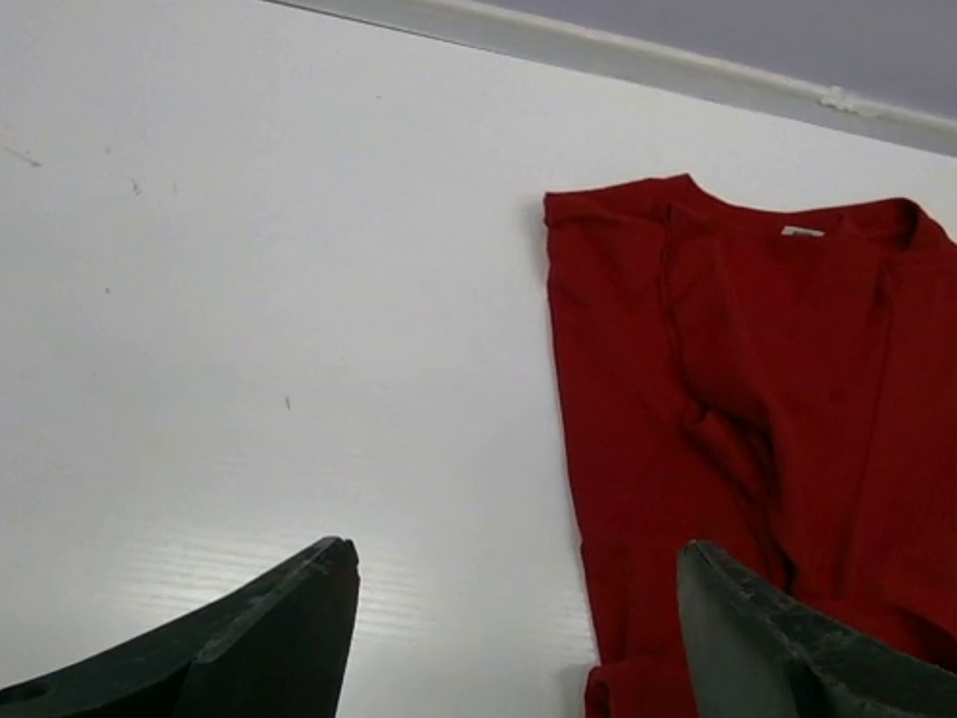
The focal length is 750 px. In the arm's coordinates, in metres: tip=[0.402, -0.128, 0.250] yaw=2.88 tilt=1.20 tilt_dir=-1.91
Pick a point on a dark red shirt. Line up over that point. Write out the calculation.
Dark red shirt: pixel (773, 381)
Where the gripper would land: (441, 641)
Error right in the picture ≈ 0.180 m
Error up in the picture ≈ 0.144 m
Picture right, in the arm's axes = (cos(yaw), sin(yaw)) = (cos(2.88), sin(2.88)) = (-0.966, 0.259)
Picture up, in the arm's axes = (-sin(yaw), cos(yaw)) = (-0.259, -0.966)
Move = error right · picture right + error up · picture up = 0.180 · (-0.966, 0.259) + 0.144 · (-0.259, -0.966) = (-0.211, -0.092) m
Target = tip + move = (0.402, -0.128) + (-0.211, -0.092) = (0.191, -0.220) m
Distance to move = √((-0.211)² + (-0.092)²) = 0.230 m
Lined up already (within 0.02 m)? 0.230 ≥ 0.02, so no
